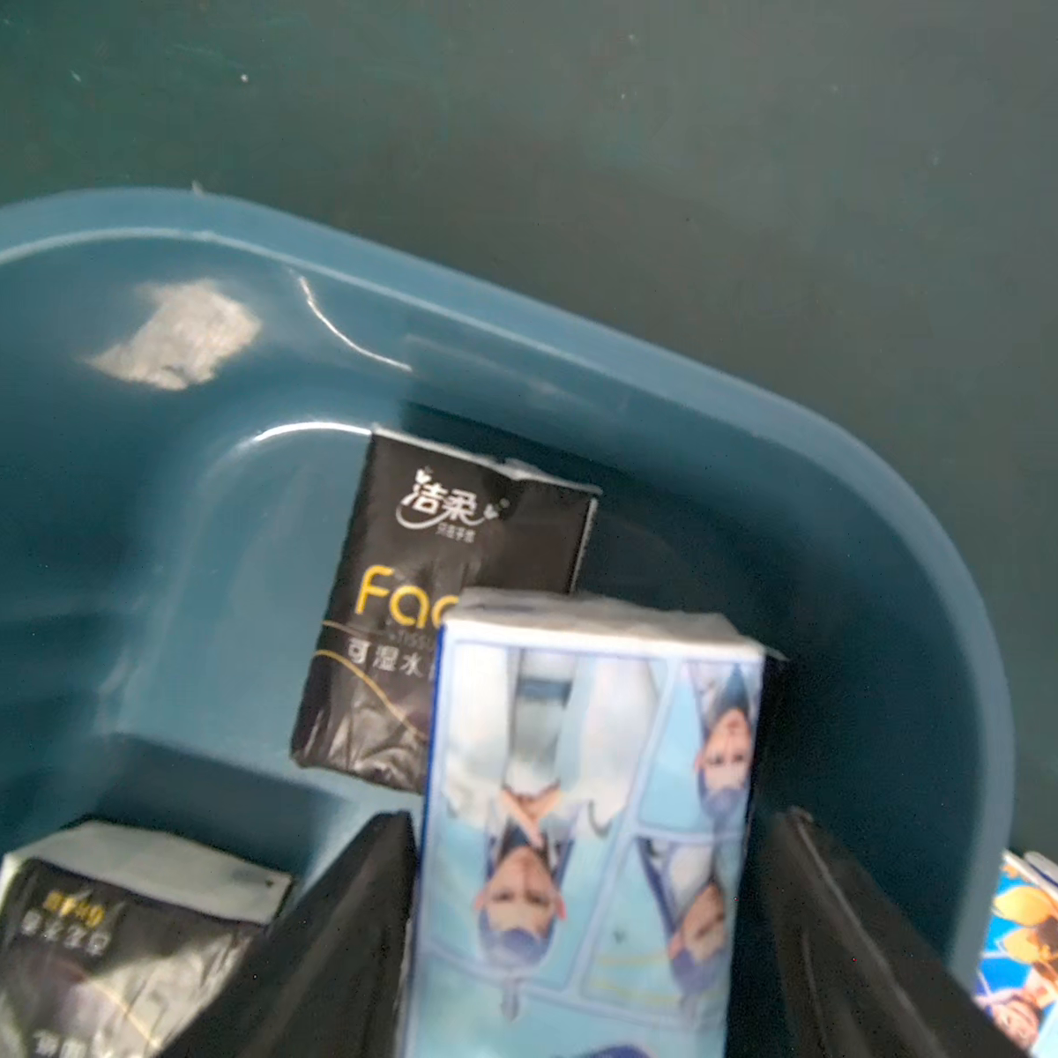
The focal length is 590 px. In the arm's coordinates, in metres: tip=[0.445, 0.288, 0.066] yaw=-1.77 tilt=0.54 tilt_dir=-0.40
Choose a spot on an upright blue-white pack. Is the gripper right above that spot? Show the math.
Upright blue-white pack: at (584, 734)
Where the gripper would land: (572, 860)
Gap right in the picture ≈ -0.001 m
Gap up in the picture ≈ 0.023 m
Picture right, in the arm's axes = (cos(yaw), sin(yaw)) = (cos(-1.77), sin(-1.77)) = (-0.198, -0.980)
Picture up, in the arm's axes = (-sin(yaw), cos(yaw)) = (0.980, -0.198)
Move = gap right * picture right + gap up * picture up = -0.001 * (-0.198, -0.980) + 0.023 * (0.980, -0.198) = (0.023, -0.004) m
Goal = tip + move = (0.445, 0.288) + (0.023, -0.004) = (0.468, 0.284) m
Distance to move = sqrt(0.023^2 + (-0.004)^2) = 0.023 m
Lined up (within 0.02 m)? 0.023 >= 0.02, so no
